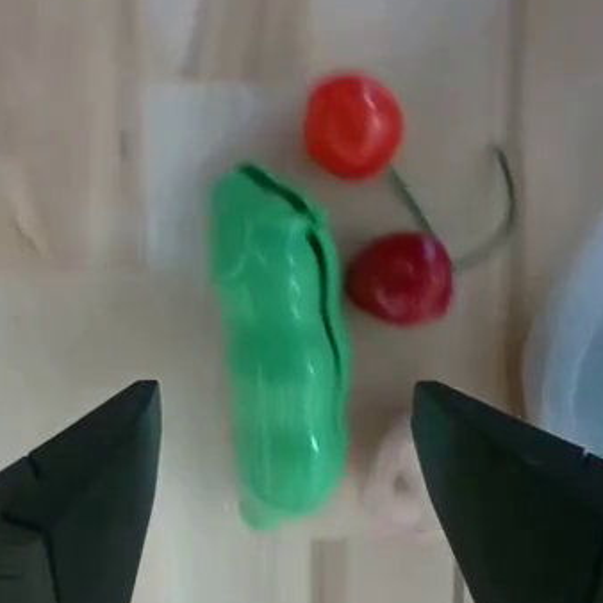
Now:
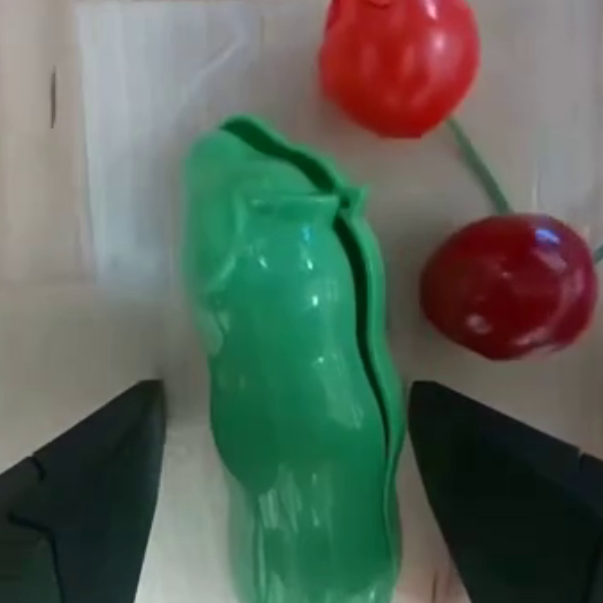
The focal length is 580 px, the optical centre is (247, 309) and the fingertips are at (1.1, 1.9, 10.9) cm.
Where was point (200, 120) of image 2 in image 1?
[223, 159]
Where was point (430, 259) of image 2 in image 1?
[354, 258]
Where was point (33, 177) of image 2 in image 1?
[107, 197]
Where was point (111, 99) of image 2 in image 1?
[163, 146]
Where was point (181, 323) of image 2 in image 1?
[206, 295]
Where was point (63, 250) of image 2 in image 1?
[125, 245]
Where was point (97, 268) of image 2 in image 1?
[148, 258]
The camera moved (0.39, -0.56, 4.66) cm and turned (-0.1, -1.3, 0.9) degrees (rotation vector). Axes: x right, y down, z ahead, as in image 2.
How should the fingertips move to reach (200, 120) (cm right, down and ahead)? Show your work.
In image 1: (223, 159)
Lens distortion: small
With the camera's turn undone = (223, 159) rotated by (0.1, 1.3, -0.9) degrees = (234, 158)
Disparity in y = 158 - 120 = 38 px
Pixels from centre = 158 - 309 = -151 px
Depth = (focal length * move down - pixels from centre * move ahead) / disparity = (580 * (-0.56) - (-151) * 4.66) / 38 = (-324.8 - (-703.66)) / 38 = 378.86 / 38 = 10.0 cm
Right of the camera = (x - centre x) * depth / focal length = (200 - 247) * 10.0 / 580 = -0.8 cm
Down from the camera = (y - centre y) * depth / focal length = (120 - 309) * 10.0 / 580 = -3.3 cm
Offset = (right, down, depth) - fingertips = (-0.8, -3.3, 10.0) - (1.1, 1.9, 10.9) = (-1.9, -5.2, -0.9) cm
Would closing now pinch that exact spot? no
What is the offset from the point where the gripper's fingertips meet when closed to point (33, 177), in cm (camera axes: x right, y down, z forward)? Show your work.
In image 1: (107, 197)
Lens distortion: small
With the camera's turn undone = (107, 197) rotated by (0.1, 1.3, -0.9) degrees = (119, 199)
Disparity in x = 119 - 33 = 86 px
Pixels from centre = 119 - 247 = -128 px
Depth = (focal length * move right - pixels from centre * move ahead) / disparity = (580 * 0.39 - (-128) * 4.66) / 86 = (226.2 - (-596.48)) / 86 = 822.68 / 86 = 9.6 cm
Right of the camera = (x - centre x) * depth / focal length = (33 - 247) * 9.6 / 580 = -3.5 cm
Down from the camera = (y - centre y) * depth / focal length = (177 - 309) * 9.6 / 580 = -2.2 cm
Offset = (right, down, depth) - fingertips = (-3.5, -2.2, 9.6) - (1.1, 1.9, 10.9) = (-4.6, -4.1, -1.3) cm
Would closing now pinch that exact spot? no
